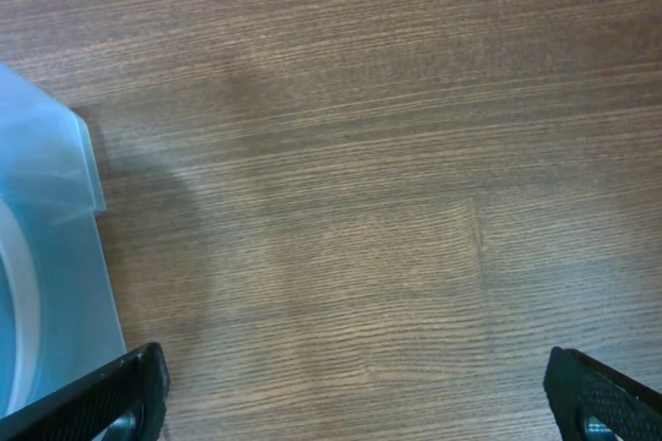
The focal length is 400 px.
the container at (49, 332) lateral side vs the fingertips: Left
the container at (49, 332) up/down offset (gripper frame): Down 0.048 m
